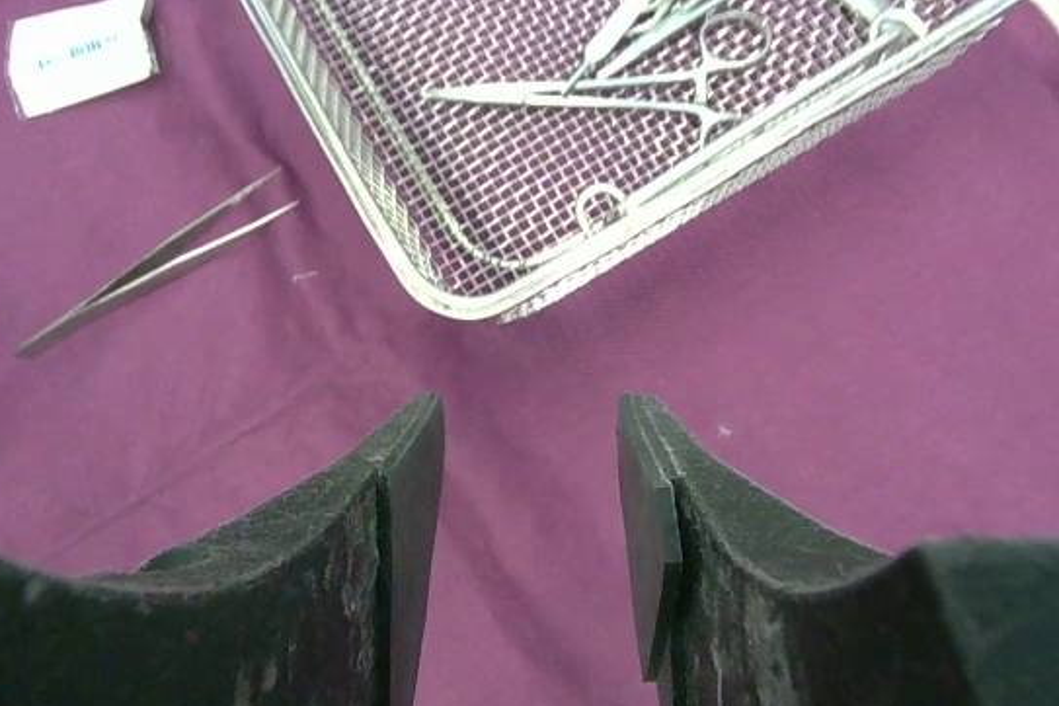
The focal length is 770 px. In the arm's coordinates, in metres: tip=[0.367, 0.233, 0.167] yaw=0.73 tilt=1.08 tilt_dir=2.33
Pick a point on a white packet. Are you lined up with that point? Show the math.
White packet: at (75, 55)
Where the gripper would land if lowered vertically: (567, 437)
Gap right in the image ≈ -0.210 m
Gap up in the image ≈ 0.165 m
Image right, in the arm's axes = (cos(yaw), sin(yaw)) = (cos(0.73), sin(0.73)) = (0.745, 0.667)
Image up, in the arm's axes = (-sin(yaw), cos(yaw)) = (-0.667, 0.745)
Move = gap right * image right + gap up * image up = -0.210 * (0.745, 0.667) + 0.165 * (-0.667, 0.745) = (-0.267, -0.017) m
New position = tip + move = (0.367, 0.233) + (-0.267, -0.017) = (0.100, 0.216) m
Distance to move = sqrt((-0.267)^2 + (-0.017)^2) = 0.268 m
Lined up (within 0.02 m)? 0.268 >= 0.02, so no
